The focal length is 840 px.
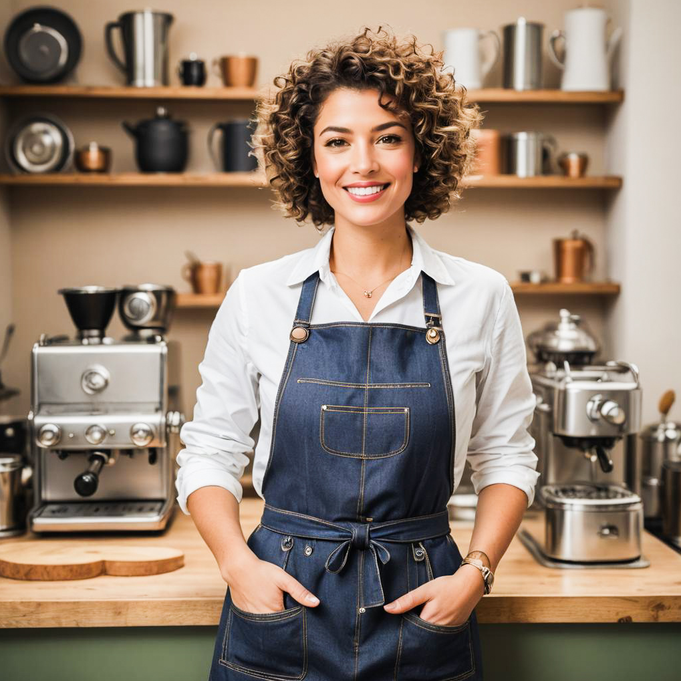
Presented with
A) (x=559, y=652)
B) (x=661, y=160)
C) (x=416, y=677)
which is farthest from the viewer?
(x=661, y=160)

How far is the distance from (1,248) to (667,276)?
2134 millimetres

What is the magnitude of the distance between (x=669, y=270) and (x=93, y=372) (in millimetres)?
1755

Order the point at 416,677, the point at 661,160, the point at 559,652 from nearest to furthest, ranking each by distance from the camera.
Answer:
the point at 416,677, the point at 559,652, the point at 661,160

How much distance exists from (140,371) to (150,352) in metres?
0.05

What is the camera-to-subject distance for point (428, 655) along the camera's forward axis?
4.31 feet

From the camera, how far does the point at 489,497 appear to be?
1418 mm

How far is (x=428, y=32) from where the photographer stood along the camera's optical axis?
2.82 m

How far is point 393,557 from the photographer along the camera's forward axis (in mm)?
1334

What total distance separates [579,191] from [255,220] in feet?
3.66

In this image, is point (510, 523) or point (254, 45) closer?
point (510, 523)

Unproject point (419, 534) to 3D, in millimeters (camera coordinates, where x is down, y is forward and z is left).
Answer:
(314, 1358, -128)

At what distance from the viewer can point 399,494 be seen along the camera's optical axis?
1.33 meters

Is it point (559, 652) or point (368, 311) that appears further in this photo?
point (559, 652)

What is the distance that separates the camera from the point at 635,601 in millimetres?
1639

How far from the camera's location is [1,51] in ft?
8.76

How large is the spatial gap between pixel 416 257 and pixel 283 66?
1397mm

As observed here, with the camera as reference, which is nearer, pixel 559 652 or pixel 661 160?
pixel 559 652

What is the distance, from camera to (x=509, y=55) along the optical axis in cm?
267

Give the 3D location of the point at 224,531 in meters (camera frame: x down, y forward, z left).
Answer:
(0.31, 1.36, 0.19)

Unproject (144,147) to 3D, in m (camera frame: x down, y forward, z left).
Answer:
(-0.61, 2.64, 0.62)

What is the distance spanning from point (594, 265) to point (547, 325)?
57 cm

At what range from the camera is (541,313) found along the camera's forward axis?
2.90 metres
